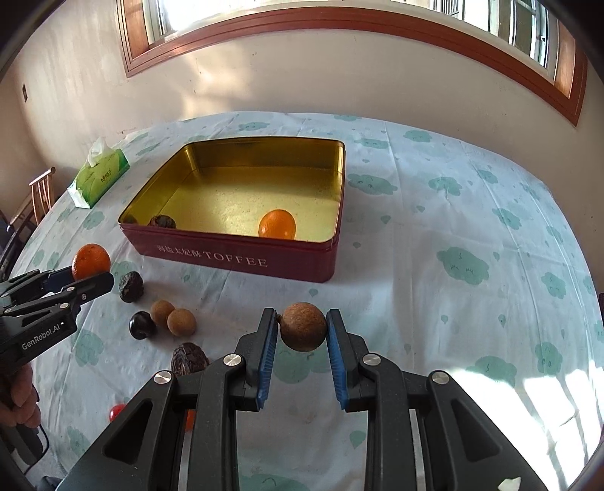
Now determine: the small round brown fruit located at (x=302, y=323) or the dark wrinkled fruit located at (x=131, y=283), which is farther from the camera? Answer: The dark wrinkled fruit is the more distant one.
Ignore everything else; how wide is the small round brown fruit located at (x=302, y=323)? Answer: Roughly 0.9 inches.
